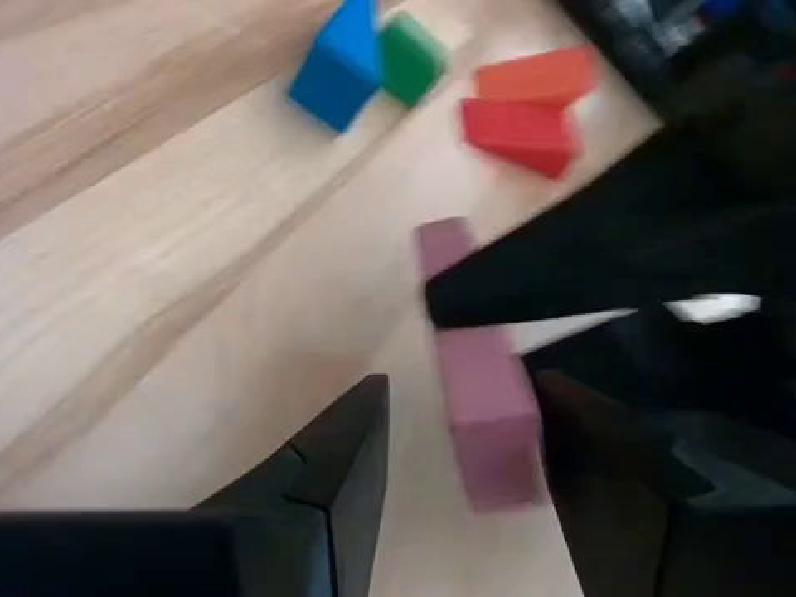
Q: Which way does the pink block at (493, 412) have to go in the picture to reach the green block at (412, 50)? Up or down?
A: up
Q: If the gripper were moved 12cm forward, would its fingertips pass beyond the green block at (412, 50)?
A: no
